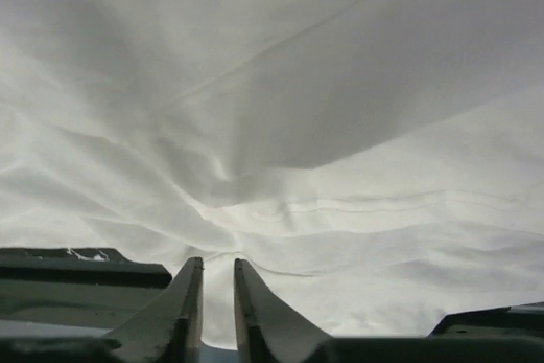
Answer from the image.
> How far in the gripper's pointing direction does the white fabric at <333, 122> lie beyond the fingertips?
I'd say 3.2 centimetres.
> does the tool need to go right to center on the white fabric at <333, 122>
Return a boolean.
True
